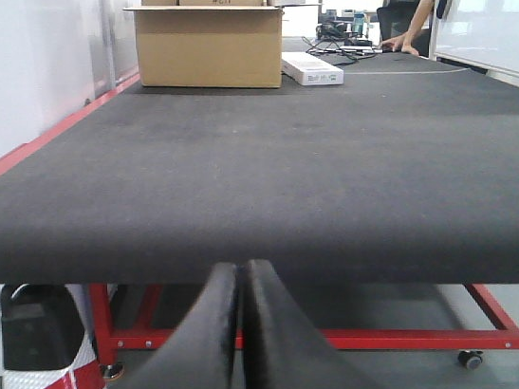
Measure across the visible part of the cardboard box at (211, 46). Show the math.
Physical size ≈ 35.0 cm
Edges: (136, 46), (281, 46)
Size in the image = 281 - 136 = 145 px
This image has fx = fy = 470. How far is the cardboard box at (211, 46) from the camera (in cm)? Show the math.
Distance = focal length × physical size / size in the image = 470 × 35.0 / 145 = 113.4 cm
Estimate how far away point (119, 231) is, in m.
0.582
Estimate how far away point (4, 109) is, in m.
1.042
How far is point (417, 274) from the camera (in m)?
0.572
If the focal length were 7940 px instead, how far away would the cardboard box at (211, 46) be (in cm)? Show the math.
Distance = focal length × physical size / size in the image = 7940 × 35.0 / 145 = 1916.6 cm
